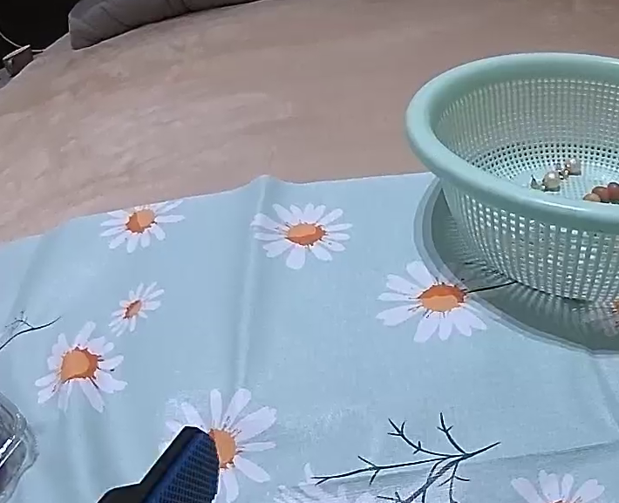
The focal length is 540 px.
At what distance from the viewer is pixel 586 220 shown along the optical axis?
0.614 feet

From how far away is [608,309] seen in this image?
0.782 ft

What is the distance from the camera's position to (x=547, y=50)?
0.571 meters

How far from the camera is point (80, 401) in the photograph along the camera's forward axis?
251mm

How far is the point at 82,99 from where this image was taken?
0.746m

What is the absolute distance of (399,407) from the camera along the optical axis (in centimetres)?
21.8

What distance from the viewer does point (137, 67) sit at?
2.686 feet

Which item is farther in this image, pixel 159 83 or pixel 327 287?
pixel 159 83

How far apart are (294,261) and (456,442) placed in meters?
0.143

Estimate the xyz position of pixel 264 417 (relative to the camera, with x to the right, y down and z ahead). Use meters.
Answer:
(-0.021, 0.071, 0.227)

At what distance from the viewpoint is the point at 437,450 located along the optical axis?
198 mm

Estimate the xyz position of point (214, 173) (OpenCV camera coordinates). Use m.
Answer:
(-0.076, -0.061, 0.413)

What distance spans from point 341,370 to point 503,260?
98mm

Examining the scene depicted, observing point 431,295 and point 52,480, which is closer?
point 52,480

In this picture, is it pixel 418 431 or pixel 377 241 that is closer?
pixel 418 431

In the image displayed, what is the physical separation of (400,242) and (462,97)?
10.4 cm

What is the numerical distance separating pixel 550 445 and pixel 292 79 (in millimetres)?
490

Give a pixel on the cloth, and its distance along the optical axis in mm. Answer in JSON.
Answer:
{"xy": [346, 377], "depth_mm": 236}
